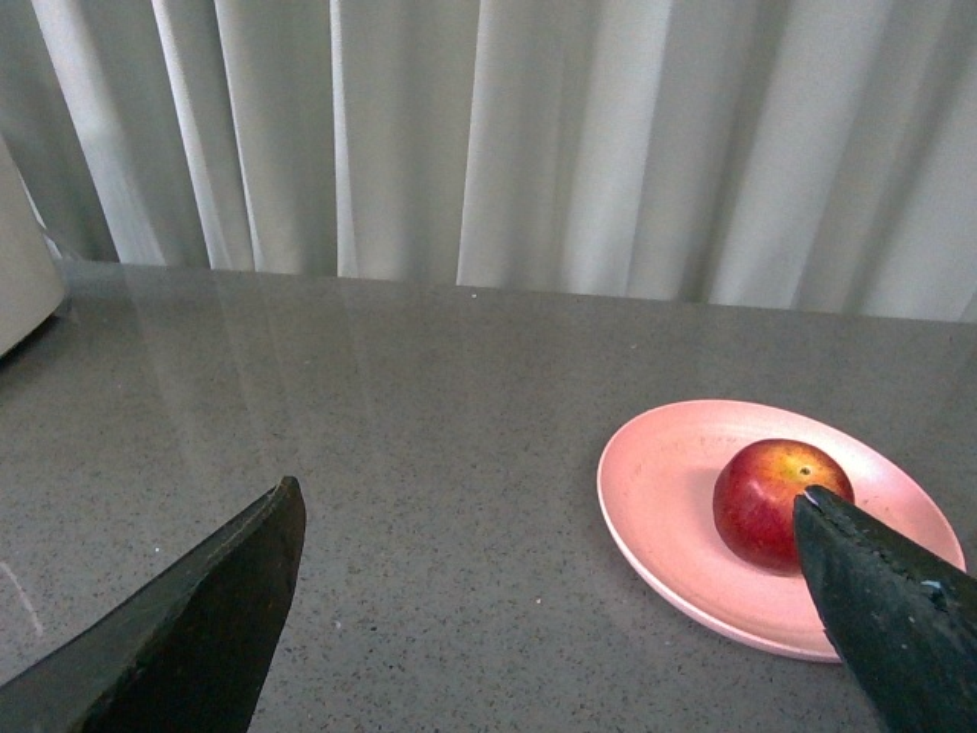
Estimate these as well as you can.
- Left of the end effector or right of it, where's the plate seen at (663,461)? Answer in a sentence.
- Relative to the gripper, the plate seen at (663,461) is on the right.
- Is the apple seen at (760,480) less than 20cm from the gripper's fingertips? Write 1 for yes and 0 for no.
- 0
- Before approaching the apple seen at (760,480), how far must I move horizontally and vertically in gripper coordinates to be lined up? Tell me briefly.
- Move 15.4cm right and 16.5cm down.
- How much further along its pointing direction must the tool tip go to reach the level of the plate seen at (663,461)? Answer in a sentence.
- Looking down the gripper's axis, the fingertips are behind the plate seen at (663,461) by 29.1cm.
